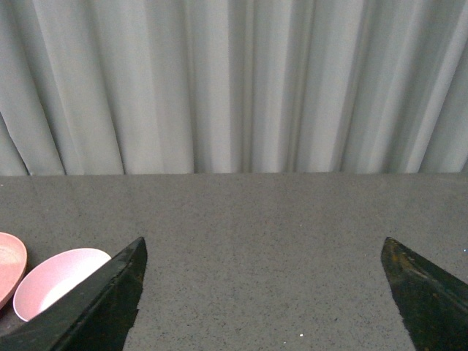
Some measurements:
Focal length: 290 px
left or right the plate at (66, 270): left
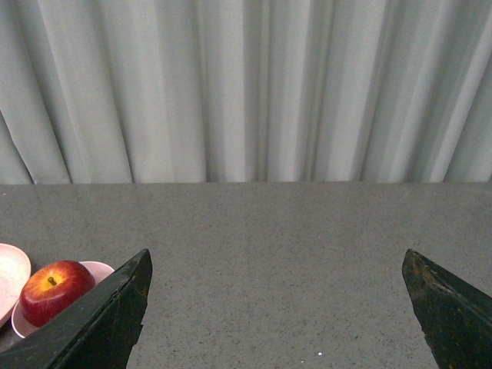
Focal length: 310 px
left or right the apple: left
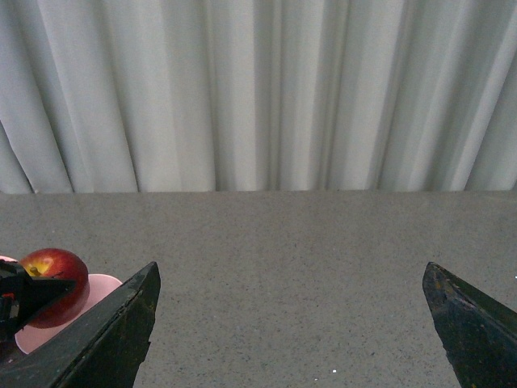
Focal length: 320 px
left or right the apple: left
